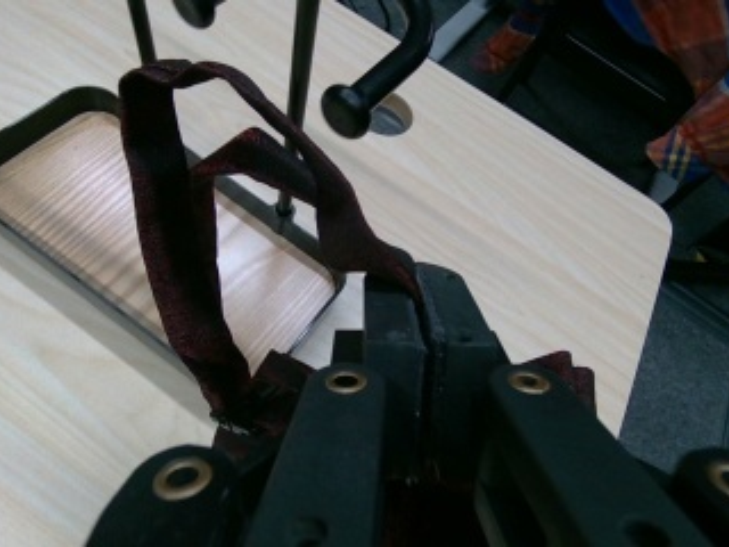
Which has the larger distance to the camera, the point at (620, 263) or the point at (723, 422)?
the point at (723, 422)

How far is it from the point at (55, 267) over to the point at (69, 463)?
3.8 inches

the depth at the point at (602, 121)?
55.0 inches

